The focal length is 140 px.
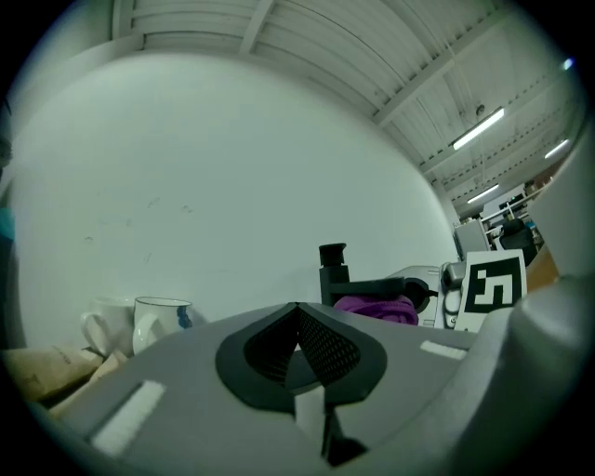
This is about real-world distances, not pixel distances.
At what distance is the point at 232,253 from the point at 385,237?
50.3 centimetres

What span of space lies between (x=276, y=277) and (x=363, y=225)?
0.326 m

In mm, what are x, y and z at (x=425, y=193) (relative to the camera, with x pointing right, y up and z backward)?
(1267, 416, -1076)

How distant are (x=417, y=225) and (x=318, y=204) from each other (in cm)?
79.4

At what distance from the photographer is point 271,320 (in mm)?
80

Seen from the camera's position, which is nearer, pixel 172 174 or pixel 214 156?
pixel 172 174

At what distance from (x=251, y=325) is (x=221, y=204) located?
0.796 ft

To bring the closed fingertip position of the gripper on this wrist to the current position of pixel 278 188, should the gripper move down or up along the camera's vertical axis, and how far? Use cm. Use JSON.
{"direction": "up", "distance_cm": 16.7}

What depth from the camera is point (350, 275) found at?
0.336 m

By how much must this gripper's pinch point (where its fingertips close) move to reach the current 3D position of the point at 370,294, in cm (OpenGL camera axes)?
(7.6, -1.5, -3.5)

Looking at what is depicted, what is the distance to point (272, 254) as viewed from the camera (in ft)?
0.874

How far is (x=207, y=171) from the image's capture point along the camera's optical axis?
25.4cm

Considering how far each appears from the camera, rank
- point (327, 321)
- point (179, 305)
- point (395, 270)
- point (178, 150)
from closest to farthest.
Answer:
point (327, 321), point (179, 305), point (178, 150), point (395, 270)

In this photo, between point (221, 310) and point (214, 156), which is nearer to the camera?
point (221, 310)

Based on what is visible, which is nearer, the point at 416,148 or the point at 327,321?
the point at 327,321

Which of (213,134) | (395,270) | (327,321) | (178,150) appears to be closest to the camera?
(327,321)

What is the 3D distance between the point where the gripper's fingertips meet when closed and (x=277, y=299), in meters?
0.152

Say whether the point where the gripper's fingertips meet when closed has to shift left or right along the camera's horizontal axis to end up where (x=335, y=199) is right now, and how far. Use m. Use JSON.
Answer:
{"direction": "right", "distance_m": 0.105}

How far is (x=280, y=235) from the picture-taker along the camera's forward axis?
0.286 metres

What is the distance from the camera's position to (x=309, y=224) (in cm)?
32.8

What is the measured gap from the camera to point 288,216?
311 mm

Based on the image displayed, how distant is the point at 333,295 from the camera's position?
21.7cm

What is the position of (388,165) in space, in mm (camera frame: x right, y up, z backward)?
(617, 476, -801)

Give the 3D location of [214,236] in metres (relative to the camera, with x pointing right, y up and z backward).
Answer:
(-0.146, -0.002, -0.226)

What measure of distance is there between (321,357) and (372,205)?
544 mm

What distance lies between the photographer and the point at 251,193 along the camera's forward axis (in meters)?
0.286

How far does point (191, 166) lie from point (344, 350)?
1.213ft
